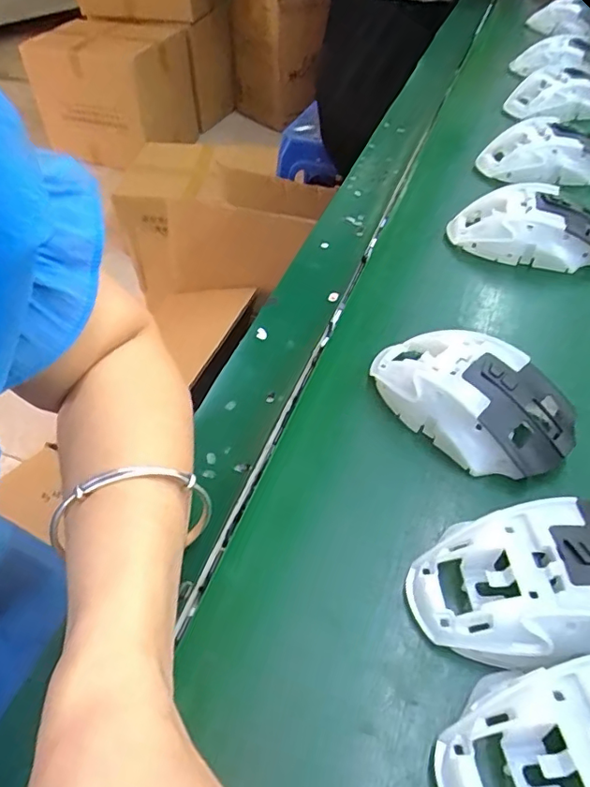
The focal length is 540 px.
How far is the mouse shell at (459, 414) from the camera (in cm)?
30.1
